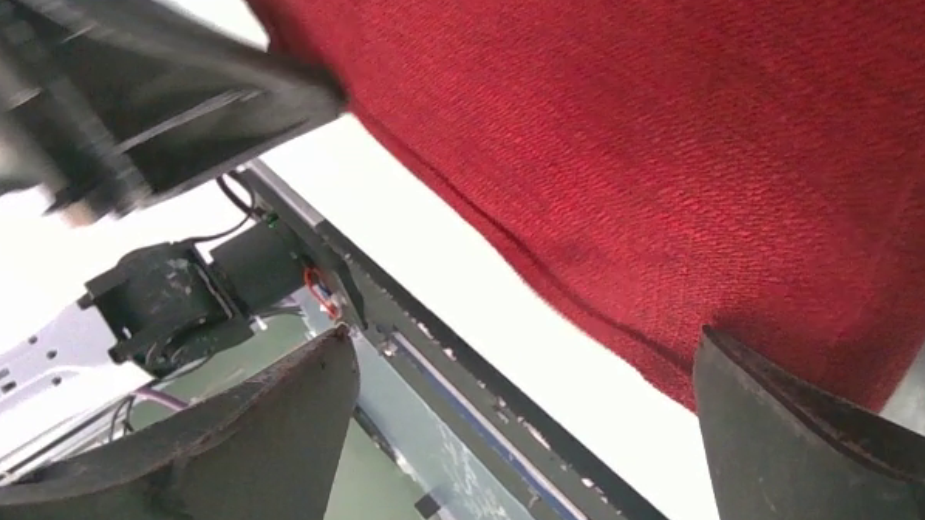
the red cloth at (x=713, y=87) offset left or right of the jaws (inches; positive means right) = 1.3
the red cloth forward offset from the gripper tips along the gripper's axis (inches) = 0.4
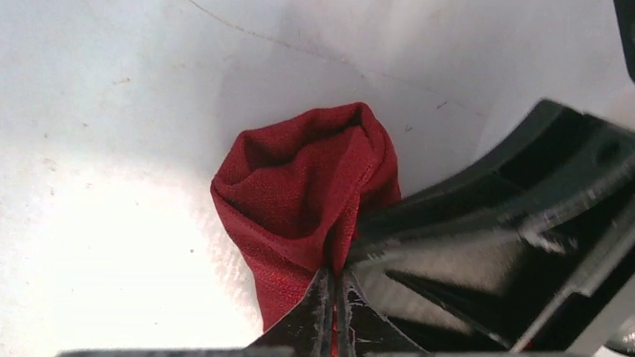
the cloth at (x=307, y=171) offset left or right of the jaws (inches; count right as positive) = -0.4
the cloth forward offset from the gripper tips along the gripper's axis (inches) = 1.0
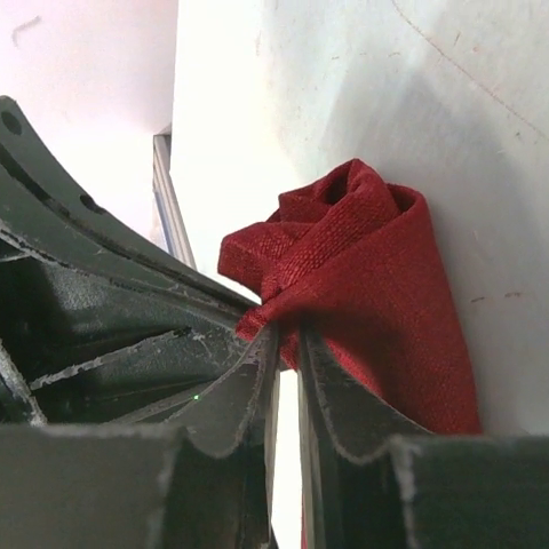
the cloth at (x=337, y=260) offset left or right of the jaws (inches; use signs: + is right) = 0.5
